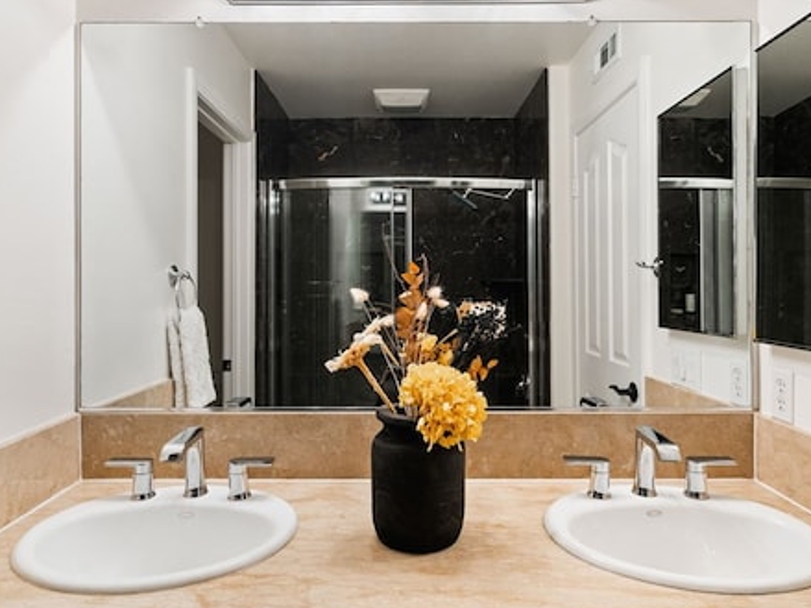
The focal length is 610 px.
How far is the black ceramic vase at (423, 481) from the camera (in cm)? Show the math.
Edges: (408, 415), (408, 554)
Physical size: about 23.5 cm
Size in the image = 554 - 415 = 139 px
Distance = focal length * physical size / size in the image = 610 * 23.5 / 139 = 103.1 cm
